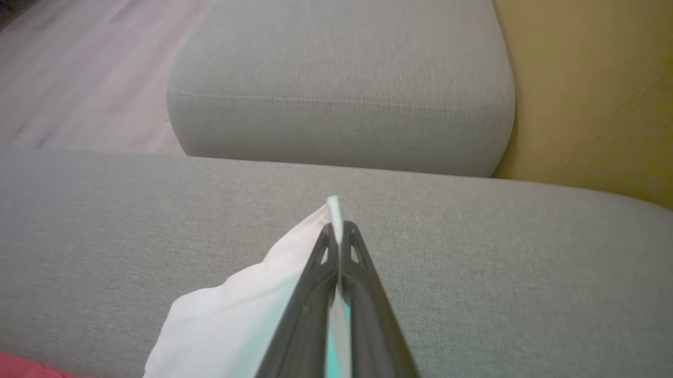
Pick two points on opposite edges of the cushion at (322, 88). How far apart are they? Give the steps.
Physical span ≈ 52.2 cm
Endpoints: (169, 88), (513, 88)
Span in pixels = 513 - 169 = 344 px
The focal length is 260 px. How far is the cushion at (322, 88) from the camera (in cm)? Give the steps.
Depth = focal length · physical span / span in pixels = 260 · 52.2 / 344 = 39.5 cm
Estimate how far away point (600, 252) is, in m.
0.20
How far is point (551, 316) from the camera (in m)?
0.18
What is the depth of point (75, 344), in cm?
18.9
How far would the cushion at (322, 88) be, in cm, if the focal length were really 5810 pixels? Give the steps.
Depth = focal length · physical span / span in pixels = 5810 · 52.2 / 344 = 881.6 cm
